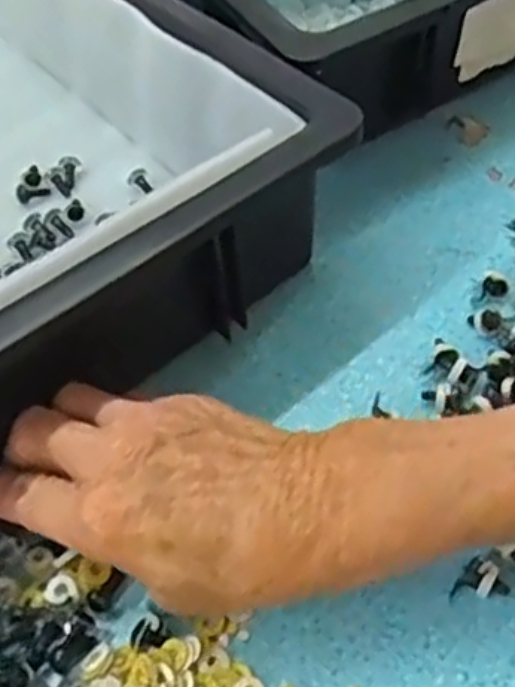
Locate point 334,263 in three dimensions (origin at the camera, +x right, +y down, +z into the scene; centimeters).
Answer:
(3.9, -4.1, 44.1)

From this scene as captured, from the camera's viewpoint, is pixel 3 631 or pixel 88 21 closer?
pixel 3 631

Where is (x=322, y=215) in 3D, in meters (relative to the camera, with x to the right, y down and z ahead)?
(0.035, -0.068, 0.456)

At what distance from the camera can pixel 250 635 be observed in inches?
12.95

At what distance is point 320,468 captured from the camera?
0.30 meters

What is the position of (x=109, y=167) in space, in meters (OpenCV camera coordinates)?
(-0.079, -0.095, 0.478)

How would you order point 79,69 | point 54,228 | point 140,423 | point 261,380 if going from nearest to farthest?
point 140,423 → point 261,380 → point 54,228 → point 79,69

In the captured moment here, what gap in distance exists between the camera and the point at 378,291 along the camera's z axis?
430 mm

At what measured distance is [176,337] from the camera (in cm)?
39.7

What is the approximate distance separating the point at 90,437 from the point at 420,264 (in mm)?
198

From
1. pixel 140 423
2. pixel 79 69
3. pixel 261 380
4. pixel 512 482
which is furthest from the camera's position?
pixel 79 69

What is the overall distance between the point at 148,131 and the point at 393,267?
0.515ft

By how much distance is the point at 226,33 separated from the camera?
1.344 feet

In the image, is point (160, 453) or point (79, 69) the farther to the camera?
point (79, 69)

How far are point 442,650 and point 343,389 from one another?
12.1 centimetres

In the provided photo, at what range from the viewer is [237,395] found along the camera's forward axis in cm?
39.3

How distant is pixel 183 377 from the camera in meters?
0.40

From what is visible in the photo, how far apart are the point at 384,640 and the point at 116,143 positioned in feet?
1.00

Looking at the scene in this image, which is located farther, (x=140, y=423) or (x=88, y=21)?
(x=88, y=21)

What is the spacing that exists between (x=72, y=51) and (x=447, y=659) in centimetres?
37.8

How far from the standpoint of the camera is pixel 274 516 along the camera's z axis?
288mm

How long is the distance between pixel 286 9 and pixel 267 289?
0.685 feet

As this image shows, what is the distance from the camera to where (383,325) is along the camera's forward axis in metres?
0.41
